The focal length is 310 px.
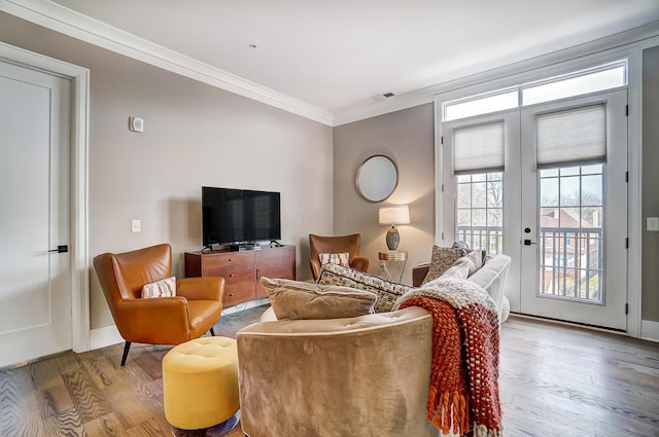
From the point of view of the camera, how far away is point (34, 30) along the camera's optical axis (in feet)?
7.83

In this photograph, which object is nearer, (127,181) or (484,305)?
(484,305)

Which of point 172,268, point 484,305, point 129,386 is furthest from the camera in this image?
point 172,268

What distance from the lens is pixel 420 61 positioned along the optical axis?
10.9 ft

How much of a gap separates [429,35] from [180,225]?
10.2ft

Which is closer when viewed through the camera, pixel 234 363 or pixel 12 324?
pixel 234 363

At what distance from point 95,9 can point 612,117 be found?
4658 mm

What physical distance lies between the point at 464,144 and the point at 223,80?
9.86ft

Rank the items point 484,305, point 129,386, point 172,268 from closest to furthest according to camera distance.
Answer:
1. point 484,305
2. point 129,386
3. point 172,268

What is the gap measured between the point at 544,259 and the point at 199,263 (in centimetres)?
362

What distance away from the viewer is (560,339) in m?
2.80

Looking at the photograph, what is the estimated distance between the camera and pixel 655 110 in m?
2.73

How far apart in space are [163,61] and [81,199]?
1.58m

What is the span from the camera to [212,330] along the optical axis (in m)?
2.87

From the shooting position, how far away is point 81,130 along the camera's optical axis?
259 centimetres

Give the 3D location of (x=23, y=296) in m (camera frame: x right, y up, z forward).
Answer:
(-2.42, -0.62, 2.41)

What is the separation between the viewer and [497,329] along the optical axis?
1239 millimetres

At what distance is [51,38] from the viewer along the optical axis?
247 centimetres

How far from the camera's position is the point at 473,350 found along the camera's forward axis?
1.03 metres

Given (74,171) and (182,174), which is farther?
(182,174)

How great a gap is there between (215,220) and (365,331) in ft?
8.58

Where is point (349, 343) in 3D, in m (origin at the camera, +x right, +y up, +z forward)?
(0.07, -0.44, 1.07)

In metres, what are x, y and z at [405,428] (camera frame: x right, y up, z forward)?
(0.27, -0.74, 1.08)
